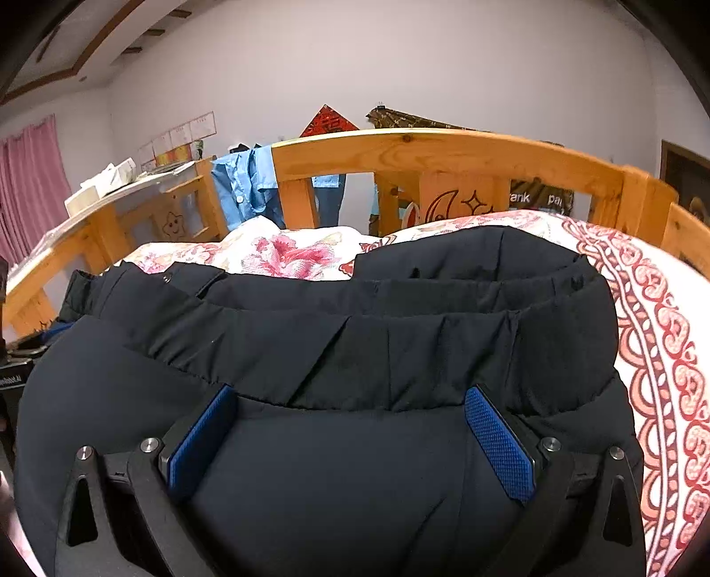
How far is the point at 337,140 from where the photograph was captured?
11.67 inches

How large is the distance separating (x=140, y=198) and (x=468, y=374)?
838mm

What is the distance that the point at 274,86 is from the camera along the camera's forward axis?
1.48 m

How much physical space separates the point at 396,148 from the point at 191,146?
2.52 meters

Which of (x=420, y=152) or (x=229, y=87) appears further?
(x=229, y=87)

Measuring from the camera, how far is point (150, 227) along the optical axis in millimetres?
612

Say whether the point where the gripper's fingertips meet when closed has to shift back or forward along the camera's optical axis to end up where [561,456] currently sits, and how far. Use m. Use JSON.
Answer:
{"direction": "back", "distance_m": 0.079}

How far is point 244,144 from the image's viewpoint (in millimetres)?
1796

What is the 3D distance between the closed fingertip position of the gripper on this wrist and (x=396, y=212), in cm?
73.8

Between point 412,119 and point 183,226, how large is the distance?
1.57m

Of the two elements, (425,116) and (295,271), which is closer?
(295,271)

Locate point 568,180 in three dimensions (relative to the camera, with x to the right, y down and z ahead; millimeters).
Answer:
(283, -166, 241)

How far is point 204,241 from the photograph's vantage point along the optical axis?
0.86 metres

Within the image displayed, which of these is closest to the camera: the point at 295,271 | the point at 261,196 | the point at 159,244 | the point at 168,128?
the point at 295,271

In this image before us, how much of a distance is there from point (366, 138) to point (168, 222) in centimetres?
70.6

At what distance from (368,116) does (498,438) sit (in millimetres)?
1991

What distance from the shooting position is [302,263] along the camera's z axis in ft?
0.78

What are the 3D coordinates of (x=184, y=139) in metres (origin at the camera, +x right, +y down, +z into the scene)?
(-1.520, -1.554, 1.813)

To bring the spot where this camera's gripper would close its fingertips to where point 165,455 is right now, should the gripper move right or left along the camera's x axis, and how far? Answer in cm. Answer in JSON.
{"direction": "left", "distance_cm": 5.4}

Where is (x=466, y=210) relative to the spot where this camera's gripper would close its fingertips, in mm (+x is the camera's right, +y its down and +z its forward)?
(151, -165, 191)

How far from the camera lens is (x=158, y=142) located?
1.85 m

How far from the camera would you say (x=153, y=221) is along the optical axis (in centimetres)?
62.2

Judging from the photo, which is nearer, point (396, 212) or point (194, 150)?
point (396, 212)

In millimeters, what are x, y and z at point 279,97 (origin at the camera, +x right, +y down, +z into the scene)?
(-525, -1558, 1529)

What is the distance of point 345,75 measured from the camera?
4.491ft

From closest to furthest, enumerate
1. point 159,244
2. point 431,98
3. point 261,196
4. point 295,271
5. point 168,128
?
point 295,271
point 159,244
point 261,196
point 431,98
point 168,128

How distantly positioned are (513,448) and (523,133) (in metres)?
2.10
